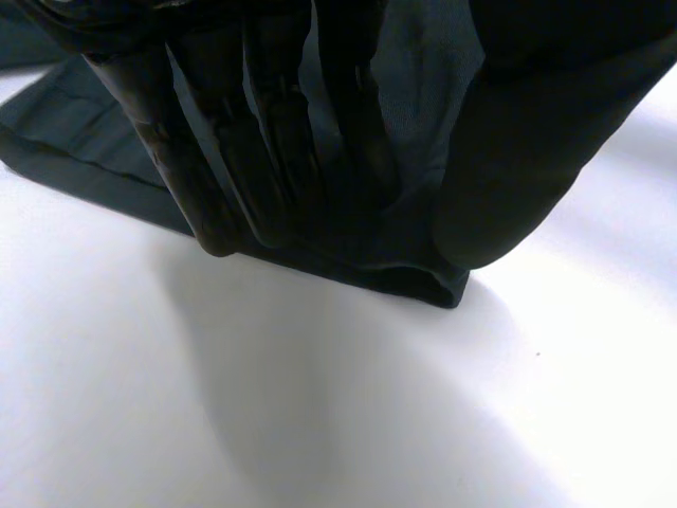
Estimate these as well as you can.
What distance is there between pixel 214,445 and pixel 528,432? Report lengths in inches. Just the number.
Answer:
7.5
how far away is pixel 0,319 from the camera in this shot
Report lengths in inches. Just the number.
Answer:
11.6
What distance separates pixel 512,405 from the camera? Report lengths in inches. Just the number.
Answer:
10.1
